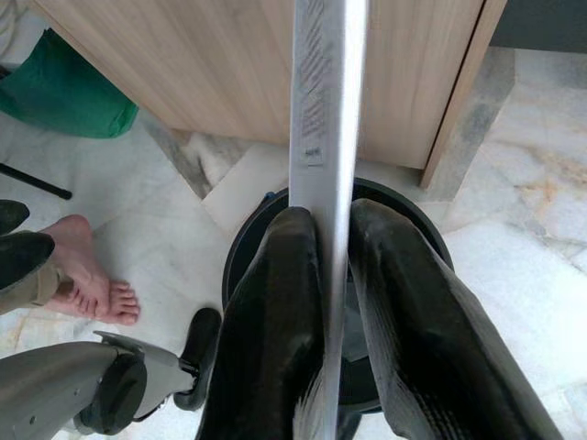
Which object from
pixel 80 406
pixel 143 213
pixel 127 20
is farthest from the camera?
pixel 143 213

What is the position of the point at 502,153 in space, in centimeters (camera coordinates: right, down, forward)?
(41.3, -12.4, 72.4)

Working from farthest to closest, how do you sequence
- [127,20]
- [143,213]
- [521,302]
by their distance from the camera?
1. [143,213]
2. [521,302]
3. [127,20]

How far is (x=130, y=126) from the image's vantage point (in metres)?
0.946

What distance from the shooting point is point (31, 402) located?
0.306 m

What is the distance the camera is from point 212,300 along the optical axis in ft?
2.555

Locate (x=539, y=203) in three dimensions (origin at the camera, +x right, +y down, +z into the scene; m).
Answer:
(0.465, -0.024, 0.690)

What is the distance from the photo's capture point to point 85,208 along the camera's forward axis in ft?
3.011

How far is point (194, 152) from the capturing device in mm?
878

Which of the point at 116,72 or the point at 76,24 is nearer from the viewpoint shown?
the point at 76,24

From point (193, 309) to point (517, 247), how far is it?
2.120 ft

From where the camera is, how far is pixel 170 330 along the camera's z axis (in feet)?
2.570

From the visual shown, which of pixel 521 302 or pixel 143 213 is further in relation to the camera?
pixel 143 213

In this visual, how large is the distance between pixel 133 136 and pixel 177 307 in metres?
0.448

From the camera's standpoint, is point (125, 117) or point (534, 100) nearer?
point (534, 100)

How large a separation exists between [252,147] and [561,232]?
0.634 metres

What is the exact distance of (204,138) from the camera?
882mm

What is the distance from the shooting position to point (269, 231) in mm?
81

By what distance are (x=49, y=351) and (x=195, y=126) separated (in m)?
0.524

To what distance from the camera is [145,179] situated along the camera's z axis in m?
0.896

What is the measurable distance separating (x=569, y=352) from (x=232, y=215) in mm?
672

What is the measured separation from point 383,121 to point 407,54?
0.531ft

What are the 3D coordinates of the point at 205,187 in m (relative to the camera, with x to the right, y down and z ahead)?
(-0.196, -0.067, 0.850)
